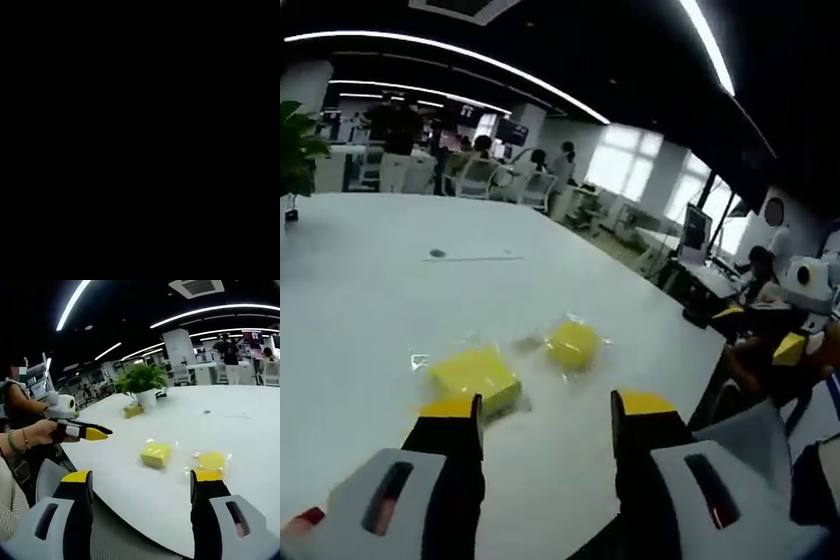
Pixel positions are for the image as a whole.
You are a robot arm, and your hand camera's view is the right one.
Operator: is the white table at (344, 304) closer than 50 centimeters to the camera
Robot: yep
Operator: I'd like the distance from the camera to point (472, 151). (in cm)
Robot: Somewhere near 246.6 centimeters.
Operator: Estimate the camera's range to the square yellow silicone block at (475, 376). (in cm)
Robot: I'd estimate 24.6 centimeters.
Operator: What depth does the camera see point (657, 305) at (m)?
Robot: 0.715 meters.
